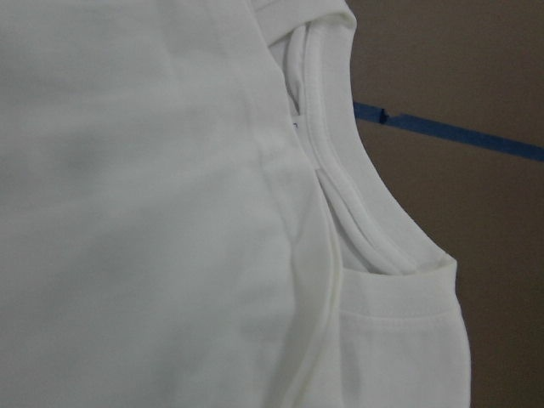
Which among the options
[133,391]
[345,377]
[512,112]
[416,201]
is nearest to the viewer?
[133,391]

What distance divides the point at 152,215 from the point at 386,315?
0.12m

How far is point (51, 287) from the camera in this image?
0.495 ft

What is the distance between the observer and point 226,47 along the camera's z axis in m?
0.20

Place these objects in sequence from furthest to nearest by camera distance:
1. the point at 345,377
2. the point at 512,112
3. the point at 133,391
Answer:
the point at 512,112
the point at 345,377
the point at 133,391

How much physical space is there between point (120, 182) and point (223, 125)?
55mm

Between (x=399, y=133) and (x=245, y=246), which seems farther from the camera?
(x=399, y=133)

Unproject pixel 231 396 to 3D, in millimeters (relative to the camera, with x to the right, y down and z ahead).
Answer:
(-17, 78, 159)

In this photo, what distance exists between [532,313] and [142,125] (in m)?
0.23

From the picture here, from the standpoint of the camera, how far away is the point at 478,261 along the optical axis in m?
0.21

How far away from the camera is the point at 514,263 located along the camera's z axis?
21.9cm

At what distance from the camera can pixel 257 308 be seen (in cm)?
16.9

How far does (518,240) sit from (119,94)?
22.6cm

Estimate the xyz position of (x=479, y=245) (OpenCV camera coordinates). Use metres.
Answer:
(0.114, 0.023, 0.216)

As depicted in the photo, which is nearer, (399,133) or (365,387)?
(365,387)

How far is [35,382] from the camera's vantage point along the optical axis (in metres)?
0.14

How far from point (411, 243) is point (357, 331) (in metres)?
0.05

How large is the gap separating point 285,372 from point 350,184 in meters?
0.10

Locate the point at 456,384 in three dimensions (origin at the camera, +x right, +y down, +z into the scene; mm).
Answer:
(86, 86, 185)

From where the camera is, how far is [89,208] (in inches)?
6.35

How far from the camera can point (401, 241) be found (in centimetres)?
20.0

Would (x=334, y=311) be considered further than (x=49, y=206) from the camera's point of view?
Yes

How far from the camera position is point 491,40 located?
10.31 inches
